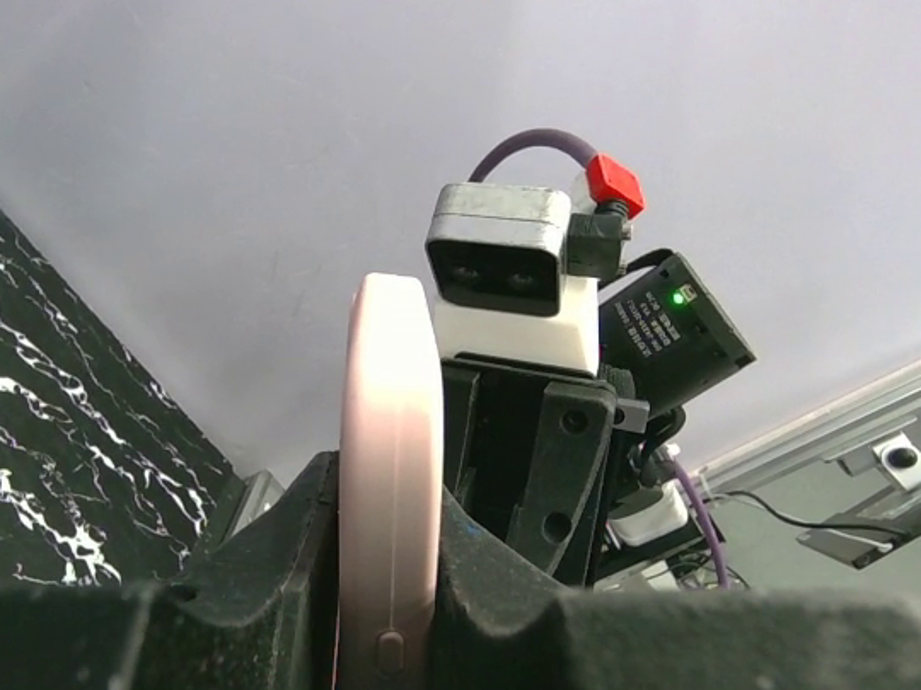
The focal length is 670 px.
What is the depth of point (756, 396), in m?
0.76
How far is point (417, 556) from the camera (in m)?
0.09
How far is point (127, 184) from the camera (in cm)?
68.4
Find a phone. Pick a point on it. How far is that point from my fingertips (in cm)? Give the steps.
Where the fingertips would meet: pixel (373, 472), depth ≈ 14.9 cm
Phone: pixel (391, 406), depth ≈ 8.9 cm
Forward = object depth - fingertip depth = 8.9 - 14.9 = -6.0 cm
Right of the fingertips ≈ 0.3 cm
Down from the fingertips ≈ -1.6 cm
Distance = √(forward² + right² + down²) = √((-6.0)² + 0.3² + (-1.6)²) = 6.2 cm
